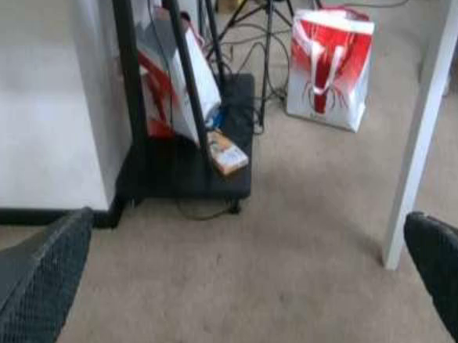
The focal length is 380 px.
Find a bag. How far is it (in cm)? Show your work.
Position in the image: (331, 38)
Opposite edges: (290, 63), (369, 71)
Size in pixels = √((369 - 290)² + (71 - 63)²) = 79 px
True size ≈ 28.5 cm
Distance from the camera = focal length · true size / size in pixels = 380 · 28.5 / 79 = 137.1 cm
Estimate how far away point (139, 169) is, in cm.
117.1
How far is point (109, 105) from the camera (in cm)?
110.8
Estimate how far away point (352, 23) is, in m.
1.329
